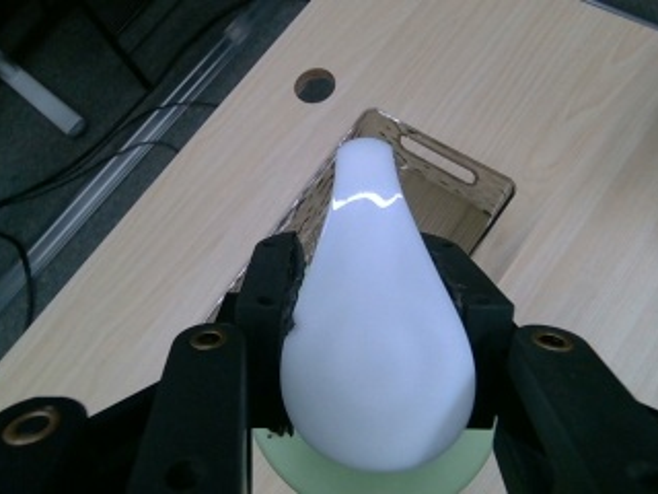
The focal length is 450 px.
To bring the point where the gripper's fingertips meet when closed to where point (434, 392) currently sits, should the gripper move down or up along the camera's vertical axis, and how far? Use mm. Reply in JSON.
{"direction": "down", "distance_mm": 17}

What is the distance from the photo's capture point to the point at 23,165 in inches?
52.55

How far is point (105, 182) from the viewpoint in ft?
4.183

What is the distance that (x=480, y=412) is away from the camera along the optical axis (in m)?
0.083

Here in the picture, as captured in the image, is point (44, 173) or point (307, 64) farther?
point (44, 173)

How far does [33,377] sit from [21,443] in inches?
20.51

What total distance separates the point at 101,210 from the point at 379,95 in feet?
3.349

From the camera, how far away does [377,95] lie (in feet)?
1.695

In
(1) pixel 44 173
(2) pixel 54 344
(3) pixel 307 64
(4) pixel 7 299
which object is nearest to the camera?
(2) pixel 54 344

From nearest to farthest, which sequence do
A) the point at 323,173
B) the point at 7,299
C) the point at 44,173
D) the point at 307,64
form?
the point at 323,173, the point at 307,64, the point at 7,299, the point at 44,173

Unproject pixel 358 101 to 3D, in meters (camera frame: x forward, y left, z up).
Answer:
(0.517, -0.034, 0.168)

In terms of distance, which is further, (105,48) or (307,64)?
(105,48)

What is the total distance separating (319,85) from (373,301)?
0.495 metres

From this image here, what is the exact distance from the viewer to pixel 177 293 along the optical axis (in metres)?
0.478

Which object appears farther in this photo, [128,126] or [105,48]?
[105,48]

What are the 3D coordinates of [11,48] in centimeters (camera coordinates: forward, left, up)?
(148.3, 108.9, 68.1)

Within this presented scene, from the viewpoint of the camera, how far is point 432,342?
7.8 cm

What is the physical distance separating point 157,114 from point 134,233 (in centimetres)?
94.1

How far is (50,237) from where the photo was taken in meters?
1.248

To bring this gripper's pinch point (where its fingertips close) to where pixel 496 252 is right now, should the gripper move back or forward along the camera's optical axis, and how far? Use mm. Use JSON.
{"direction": "forward", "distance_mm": 330}

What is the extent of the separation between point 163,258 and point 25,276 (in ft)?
3.259

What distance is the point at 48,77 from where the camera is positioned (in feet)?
4.671

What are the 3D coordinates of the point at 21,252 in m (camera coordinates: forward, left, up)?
(1.247, 0.883, -0.015)

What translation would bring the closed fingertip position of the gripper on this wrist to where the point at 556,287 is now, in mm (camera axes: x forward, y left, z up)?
(313, -209, -30)

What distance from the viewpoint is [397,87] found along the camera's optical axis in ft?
1.692

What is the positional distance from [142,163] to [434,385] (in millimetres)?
1350

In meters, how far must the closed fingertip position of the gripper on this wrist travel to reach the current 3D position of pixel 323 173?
0.313
